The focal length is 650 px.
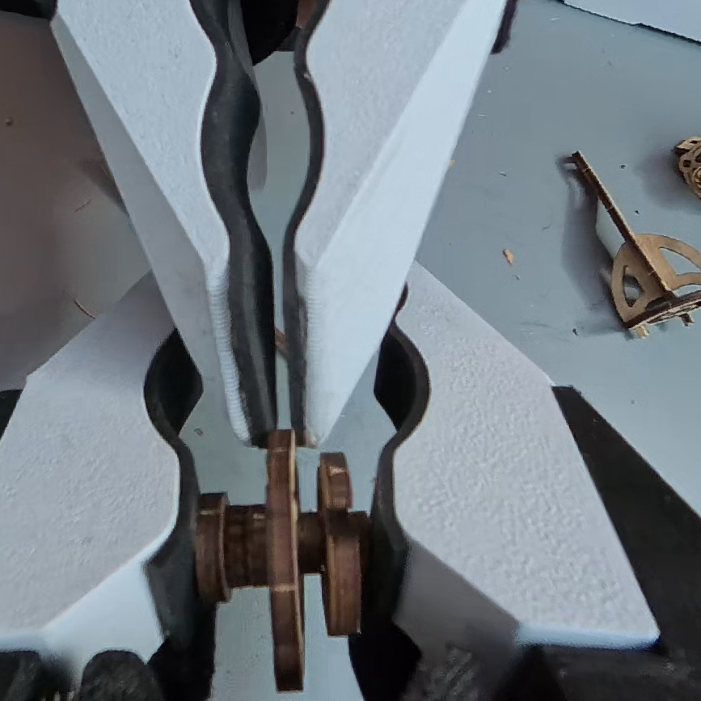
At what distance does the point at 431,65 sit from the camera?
0.08 m

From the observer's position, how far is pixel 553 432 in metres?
0.09

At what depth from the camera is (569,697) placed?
0.06m

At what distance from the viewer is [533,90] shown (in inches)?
10.90

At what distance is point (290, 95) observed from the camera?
236 millimetres
